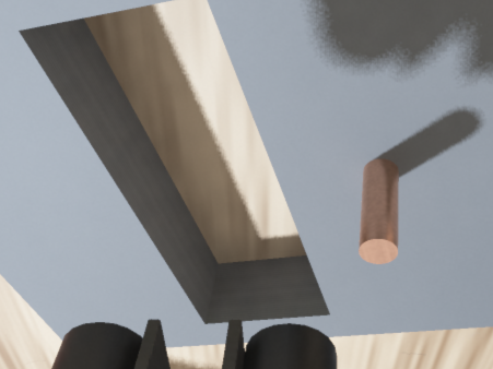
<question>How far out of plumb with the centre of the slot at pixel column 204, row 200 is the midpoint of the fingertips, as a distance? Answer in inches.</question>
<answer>0.6</answer>
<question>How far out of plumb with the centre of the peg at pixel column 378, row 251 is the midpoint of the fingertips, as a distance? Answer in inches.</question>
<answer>1.0</answer>
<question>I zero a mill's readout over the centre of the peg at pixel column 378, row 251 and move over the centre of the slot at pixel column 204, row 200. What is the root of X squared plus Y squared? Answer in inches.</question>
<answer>1.4</answer>
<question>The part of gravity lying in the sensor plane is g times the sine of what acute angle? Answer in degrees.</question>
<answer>46</answer>
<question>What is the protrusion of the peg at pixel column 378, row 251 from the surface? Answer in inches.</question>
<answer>0.7</answer>
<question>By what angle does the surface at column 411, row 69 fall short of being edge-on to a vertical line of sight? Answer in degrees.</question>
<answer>90</answer>
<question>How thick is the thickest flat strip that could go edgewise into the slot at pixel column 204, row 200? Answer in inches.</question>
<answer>1.2</answer>
